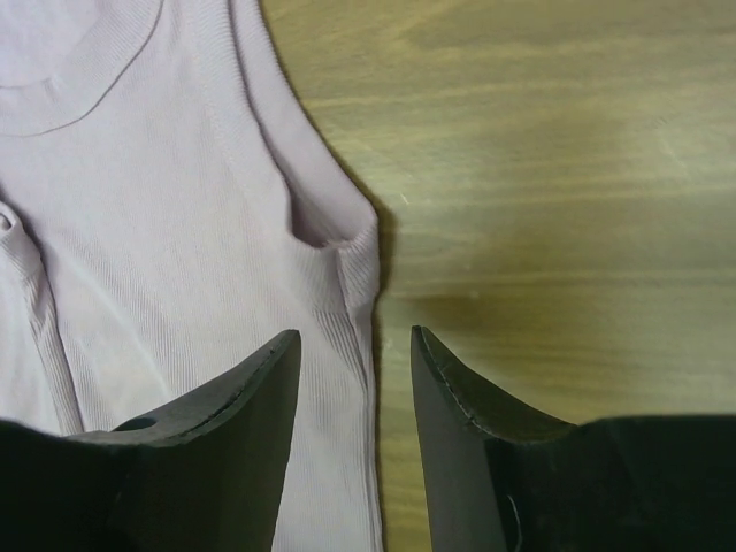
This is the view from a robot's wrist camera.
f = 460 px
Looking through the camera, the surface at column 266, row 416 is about 94 millimetres away.
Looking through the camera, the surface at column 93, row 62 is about 216 millimetres away.
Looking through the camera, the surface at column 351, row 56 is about 166 millimetres away.
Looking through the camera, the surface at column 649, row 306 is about 144 millimetres away.
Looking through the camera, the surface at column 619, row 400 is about 154 millimetres away.
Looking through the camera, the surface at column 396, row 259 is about 176 millimetres away.
